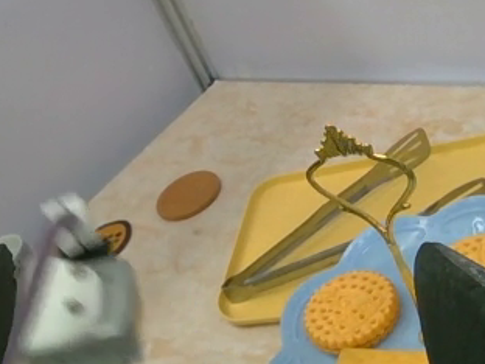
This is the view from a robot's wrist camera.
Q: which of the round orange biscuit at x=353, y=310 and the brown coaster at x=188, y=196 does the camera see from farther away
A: the brown coaster
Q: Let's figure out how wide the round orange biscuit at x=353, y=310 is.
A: 47 mm
